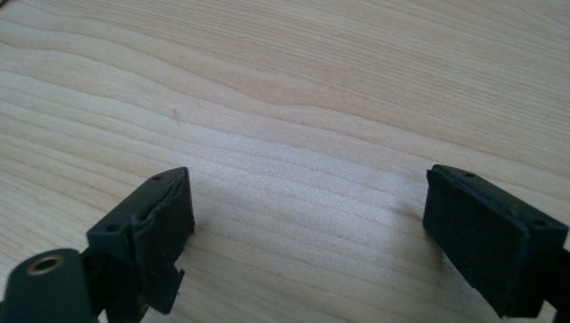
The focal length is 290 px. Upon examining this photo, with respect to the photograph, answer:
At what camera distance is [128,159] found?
0.12m

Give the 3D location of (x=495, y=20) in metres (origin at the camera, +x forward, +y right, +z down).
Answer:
(0.159, 0.116, -0.077)

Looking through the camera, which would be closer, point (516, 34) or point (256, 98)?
point (256, 98)

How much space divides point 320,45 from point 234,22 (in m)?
0.05

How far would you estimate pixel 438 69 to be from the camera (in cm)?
14.2

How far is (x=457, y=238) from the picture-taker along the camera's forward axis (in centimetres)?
7.6

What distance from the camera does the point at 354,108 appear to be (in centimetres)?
13.0

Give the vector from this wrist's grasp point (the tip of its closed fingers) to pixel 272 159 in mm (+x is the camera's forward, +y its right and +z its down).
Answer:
(5, -14, -7)

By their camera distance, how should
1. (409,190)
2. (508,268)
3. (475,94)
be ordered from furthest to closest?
(475,94) → (409,190) → (508,268)

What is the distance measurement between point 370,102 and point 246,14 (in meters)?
0.09

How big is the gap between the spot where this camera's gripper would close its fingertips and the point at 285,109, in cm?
3.5

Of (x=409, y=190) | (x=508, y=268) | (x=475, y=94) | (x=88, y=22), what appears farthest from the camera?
(x=88, y=22)

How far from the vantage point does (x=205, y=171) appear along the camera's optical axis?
0.376 ft

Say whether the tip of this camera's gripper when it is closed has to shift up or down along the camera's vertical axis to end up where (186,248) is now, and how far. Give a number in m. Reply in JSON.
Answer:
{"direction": "down", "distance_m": 0.024}

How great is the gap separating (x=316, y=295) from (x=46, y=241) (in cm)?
9.5

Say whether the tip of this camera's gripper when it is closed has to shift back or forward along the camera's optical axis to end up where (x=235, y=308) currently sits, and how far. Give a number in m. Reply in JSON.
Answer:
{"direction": "back", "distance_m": 0.020}

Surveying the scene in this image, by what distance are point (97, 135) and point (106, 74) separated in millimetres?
35

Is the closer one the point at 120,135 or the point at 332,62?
the point at 120,135

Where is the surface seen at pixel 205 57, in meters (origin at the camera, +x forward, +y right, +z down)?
(0.144, -0.039, -0.051)

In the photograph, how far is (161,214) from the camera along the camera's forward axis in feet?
0.22

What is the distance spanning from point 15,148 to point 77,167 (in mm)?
29

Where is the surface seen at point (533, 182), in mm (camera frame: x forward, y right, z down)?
(115, 98, 8)

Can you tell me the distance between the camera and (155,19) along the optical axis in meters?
0.16

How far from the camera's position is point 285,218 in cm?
10.6

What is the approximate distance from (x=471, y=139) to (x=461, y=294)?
0.208 feet

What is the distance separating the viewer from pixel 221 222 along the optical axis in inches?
4.14

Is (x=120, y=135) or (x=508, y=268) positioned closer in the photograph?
(x=508, y=268)
